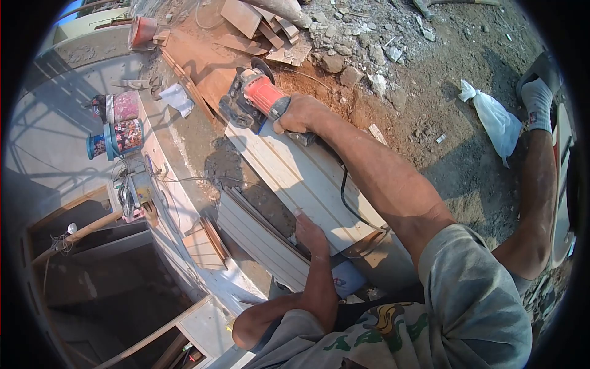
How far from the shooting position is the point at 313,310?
340mm

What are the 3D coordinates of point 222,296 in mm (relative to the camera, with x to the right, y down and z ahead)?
(-566, 837, 1228)

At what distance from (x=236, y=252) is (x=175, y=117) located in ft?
3.115

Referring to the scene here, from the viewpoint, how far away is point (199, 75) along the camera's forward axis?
56.7cm

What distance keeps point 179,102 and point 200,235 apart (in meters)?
0.767

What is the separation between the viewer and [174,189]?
1.009 m

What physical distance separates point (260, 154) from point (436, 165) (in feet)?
1.549

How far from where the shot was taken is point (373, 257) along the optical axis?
43.0 centimetres

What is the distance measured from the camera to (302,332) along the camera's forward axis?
26.0cm

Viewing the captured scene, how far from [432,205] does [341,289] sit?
15.90 inches

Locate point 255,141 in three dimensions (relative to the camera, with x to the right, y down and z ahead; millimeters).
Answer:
(-109, -132, 508)

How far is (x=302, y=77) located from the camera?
1.553ft

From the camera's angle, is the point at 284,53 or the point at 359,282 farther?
the point at 359,282

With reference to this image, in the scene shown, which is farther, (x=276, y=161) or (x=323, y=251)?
(x=276, y=161)

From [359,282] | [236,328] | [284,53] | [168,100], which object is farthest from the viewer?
[168,100]

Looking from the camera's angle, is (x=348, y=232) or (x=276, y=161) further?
(x=276, y=161)

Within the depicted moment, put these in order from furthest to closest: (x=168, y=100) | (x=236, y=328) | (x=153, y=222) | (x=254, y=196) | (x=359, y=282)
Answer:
(x=153, y=222), (x=168, y=100), (x=254, y=196), (x=359, y=282), (x=236, y=328)

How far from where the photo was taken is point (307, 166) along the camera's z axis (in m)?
0.442

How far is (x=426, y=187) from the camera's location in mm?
185

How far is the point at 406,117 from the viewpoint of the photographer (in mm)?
383

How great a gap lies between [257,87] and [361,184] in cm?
28.9

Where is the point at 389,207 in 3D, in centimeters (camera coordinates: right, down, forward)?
(12.0, 2.3, 21.7)

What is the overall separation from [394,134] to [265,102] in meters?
0.321
